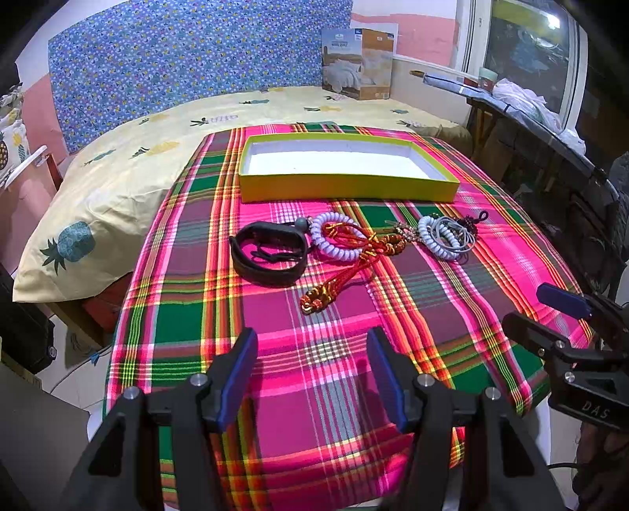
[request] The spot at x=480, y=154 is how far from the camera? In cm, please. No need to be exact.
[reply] Its depth is about 83 centimeters.
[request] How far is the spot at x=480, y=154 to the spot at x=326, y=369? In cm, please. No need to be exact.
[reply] About 120 centimeters, straight-line.
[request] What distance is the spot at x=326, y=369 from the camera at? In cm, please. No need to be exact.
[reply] I'd estimate 14 centimeters.
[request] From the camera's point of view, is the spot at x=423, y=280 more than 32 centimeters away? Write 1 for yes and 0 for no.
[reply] 0
